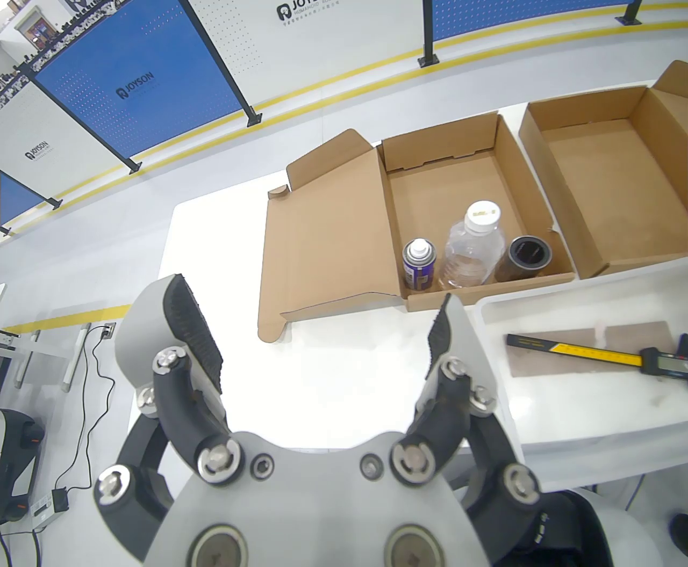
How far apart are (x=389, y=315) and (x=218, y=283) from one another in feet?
1.22

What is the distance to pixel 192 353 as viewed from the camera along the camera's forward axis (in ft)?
0.30

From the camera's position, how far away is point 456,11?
162.1 centimetres

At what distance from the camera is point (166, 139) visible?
2436 mm

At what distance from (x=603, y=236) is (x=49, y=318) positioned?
3.22m

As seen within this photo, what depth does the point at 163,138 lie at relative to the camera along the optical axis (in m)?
2.41

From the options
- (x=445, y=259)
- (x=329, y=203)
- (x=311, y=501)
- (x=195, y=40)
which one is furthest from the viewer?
(x=195, y=40)

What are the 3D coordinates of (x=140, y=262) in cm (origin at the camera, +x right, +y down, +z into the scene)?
(-139.9, -17.7, 190.6)

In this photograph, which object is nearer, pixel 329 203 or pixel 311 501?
pixel 311 501

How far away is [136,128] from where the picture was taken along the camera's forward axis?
7.511 feet

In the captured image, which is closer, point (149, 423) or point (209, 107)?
point (149, 423)

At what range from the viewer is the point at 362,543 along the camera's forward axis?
0.05 meters

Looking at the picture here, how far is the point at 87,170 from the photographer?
2.68 meters

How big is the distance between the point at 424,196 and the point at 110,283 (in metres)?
2.35

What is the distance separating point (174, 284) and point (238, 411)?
0.41 metres

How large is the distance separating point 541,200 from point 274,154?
1984 mm

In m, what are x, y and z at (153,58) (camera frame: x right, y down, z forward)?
(-1.309, -1.738, 1.807)

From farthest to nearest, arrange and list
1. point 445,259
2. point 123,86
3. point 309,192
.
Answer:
point 123,86
point 309,192
point 445,259

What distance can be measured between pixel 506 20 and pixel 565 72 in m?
0.63

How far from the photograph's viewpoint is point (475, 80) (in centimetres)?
167.0

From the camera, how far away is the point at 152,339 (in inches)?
3.47

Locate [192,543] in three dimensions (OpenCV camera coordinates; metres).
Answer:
(-0.027, 0.053, 0.049)

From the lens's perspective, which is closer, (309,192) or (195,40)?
(309,192)
